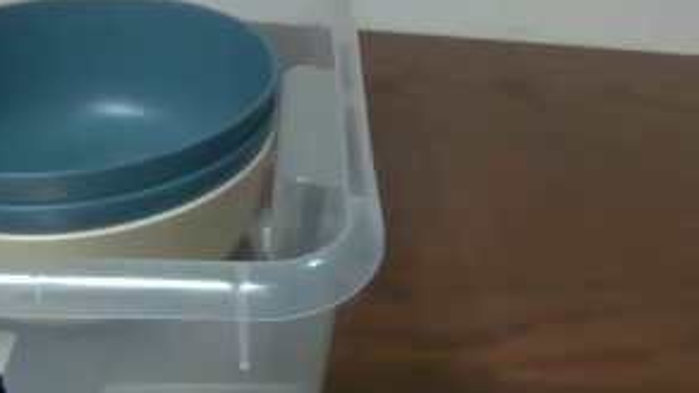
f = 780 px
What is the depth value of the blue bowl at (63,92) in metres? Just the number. 0.378
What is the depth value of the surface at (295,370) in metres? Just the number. 0.201
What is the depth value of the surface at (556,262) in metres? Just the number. 0.391
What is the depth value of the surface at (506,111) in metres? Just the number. 0.513
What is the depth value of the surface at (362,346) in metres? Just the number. 0.341
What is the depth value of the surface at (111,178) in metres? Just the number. 0.262
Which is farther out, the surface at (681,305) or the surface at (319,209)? surface at (681,305)
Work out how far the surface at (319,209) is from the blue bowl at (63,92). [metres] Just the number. 0.226
